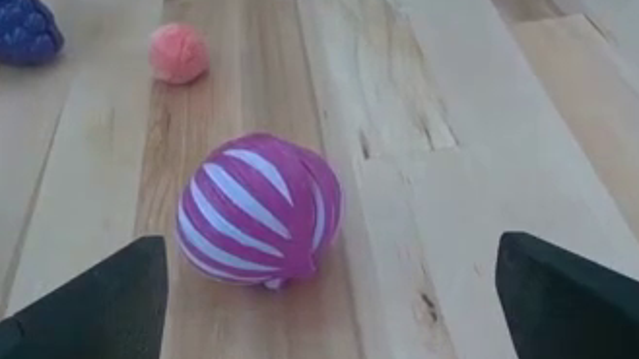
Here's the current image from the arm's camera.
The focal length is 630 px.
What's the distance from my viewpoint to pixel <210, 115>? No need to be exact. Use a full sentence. In this image, the depth of pixel <210, 115> is roughly 284 millimetres.
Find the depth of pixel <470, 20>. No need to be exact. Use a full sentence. Pixel <470, 20> sits 319 millimetres from the camera.
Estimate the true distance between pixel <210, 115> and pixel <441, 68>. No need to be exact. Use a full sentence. Pixel <210, 115> and pixel <441, 68> sit about 108 millimetres from each other.
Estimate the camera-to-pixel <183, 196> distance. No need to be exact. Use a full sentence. The distance between the lens and pixel <183, 196> is 198 millimetres.
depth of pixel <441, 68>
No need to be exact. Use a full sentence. Pixel <441, 68> has a depth from the camera of 293 millimetres.
